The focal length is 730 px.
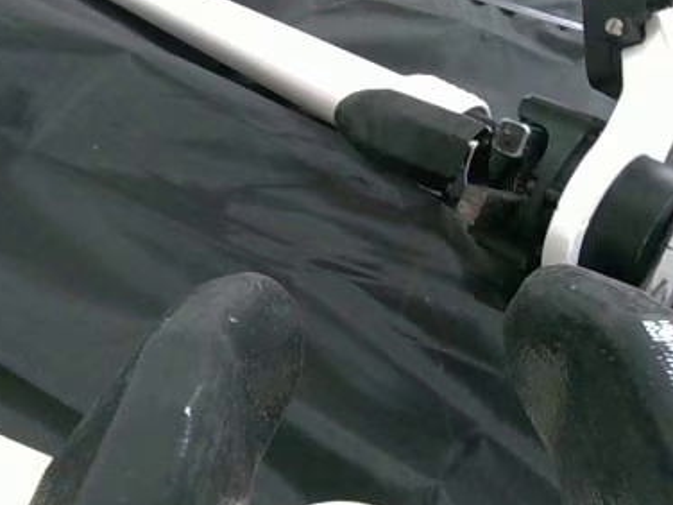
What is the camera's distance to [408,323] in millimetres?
266

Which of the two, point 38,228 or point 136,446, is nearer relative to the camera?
point 136,446

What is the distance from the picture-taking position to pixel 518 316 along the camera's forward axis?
0.322 ft

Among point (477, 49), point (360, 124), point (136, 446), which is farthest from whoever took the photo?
point (477, 49)

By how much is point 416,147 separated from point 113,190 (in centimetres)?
12.6

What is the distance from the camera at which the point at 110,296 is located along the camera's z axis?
258 millimetres

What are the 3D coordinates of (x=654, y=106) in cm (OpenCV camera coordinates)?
(10.2, -4.7, 23.4)

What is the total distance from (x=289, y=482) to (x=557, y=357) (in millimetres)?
152

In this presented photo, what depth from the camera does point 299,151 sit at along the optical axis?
339 mm

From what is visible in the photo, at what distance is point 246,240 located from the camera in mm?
290

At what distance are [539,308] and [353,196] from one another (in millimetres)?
230

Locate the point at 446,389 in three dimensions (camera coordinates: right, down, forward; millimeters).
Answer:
(37, 46, 248)

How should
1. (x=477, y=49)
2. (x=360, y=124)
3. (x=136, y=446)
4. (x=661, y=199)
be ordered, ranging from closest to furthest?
(x=136, y=446)
(x=661, y=199)
(x=360, y=124)
(x=477, y=49)

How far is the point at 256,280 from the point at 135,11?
373 millimetres

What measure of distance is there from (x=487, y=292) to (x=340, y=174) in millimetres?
90

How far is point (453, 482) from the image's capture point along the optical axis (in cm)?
22.5

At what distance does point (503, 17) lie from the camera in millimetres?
507

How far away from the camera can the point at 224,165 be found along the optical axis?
32.6 centimetres

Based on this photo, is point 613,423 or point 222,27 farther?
point 222,27

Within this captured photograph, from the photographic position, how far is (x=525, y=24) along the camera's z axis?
500 mm

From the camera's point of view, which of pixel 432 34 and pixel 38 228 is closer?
pixel 38 228

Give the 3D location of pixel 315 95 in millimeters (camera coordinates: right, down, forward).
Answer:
(-10, -76, 355)

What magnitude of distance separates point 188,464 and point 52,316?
0.205 m
